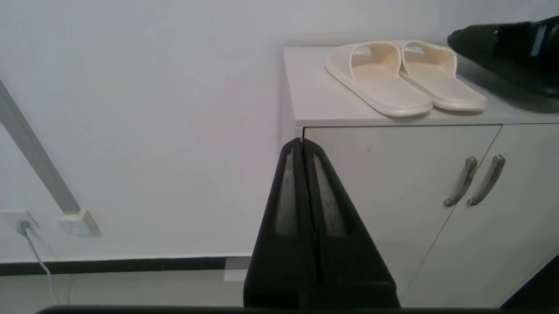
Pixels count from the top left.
Query: The surface at <241, 104> — depth?
(A) 24.5 centimetres
(B) 36.2 centimetres
(C) 16.5 centimetres
(D) 53.6 centimetres
Result: D
Query: Find the depth of the surface at <12, 262>.
(A) 75.3 centimetres
(B) 28.4 centimetres
(C) 46.3 centimetres
(D) 17.5 centimetres
Result: A
Query: Can you tell how far the surface at <189, 265> is from the camera?
(A) 156.3 centimetres
(B) 80.3 centimetres
(C) 304.1 centimetres
Result: B
Query: Find the distance between the surface at <424, 71> and the camera.
(A) 34.6 centimetres
(B) 18.0 centimetres
Result: A
Query: What depth does the camera see the surface at <147, 265> at?
(A) 79.2 centimetres
(B) 43.9 centimetres
Result: A
Query: the depth at the surface at <263, 88>?
(A) 52.0 centimetres
(B) 74.0 centimetres
(C) 36.5 centimetres
Result: A
Query: what is distance between the surface at <39, 100> and the surface at <12, 262>
(A) 54.1 centimetres
(B) 11.3 centimetres
(C) 24.7 centimetres
(D) 118.7 centimetres
Result: A
